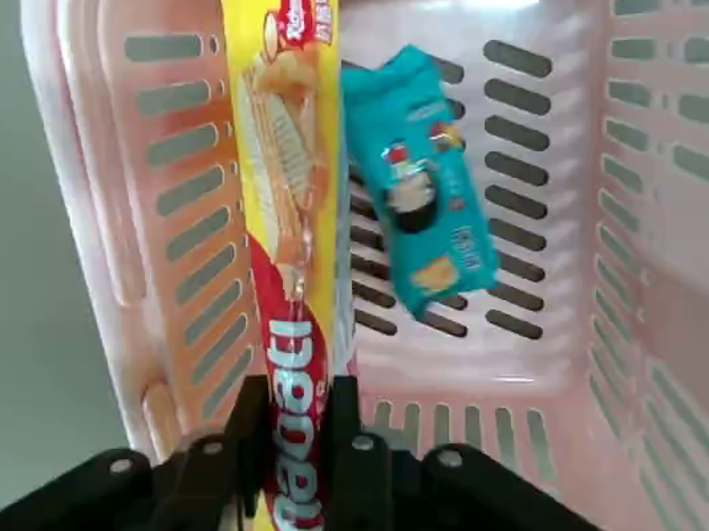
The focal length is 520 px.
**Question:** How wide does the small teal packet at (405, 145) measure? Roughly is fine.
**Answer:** Approximately 2 in.

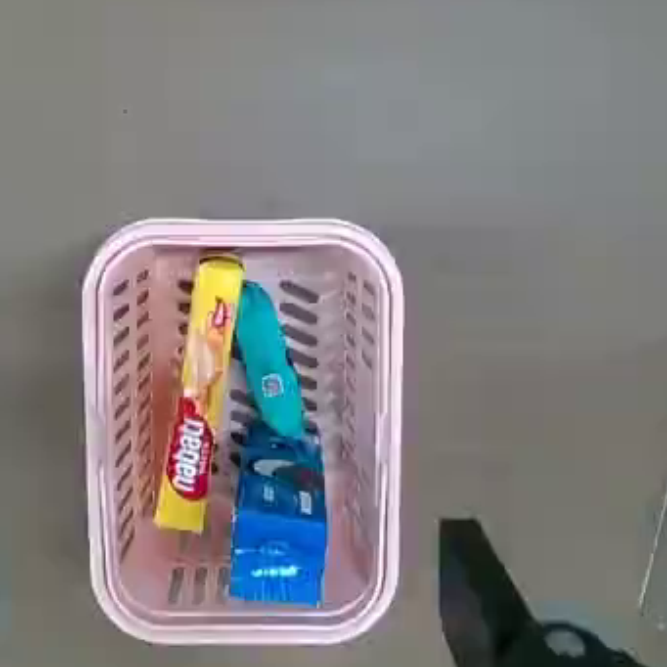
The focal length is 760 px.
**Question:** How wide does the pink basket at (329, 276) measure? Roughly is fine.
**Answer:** Approximately 8 in.

